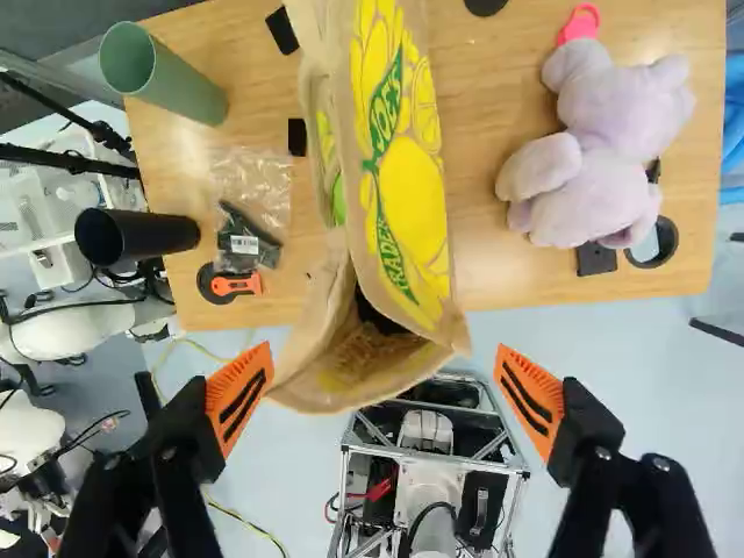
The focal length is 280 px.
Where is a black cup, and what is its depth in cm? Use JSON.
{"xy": [112, 237], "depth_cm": 45.6}
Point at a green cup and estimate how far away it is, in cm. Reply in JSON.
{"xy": [141, 69], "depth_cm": 39.5}
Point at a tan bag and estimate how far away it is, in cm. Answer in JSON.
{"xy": [350, 357], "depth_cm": 31.1}
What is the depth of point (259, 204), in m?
0.54
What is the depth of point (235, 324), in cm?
60.9
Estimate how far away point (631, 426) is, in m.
1.30
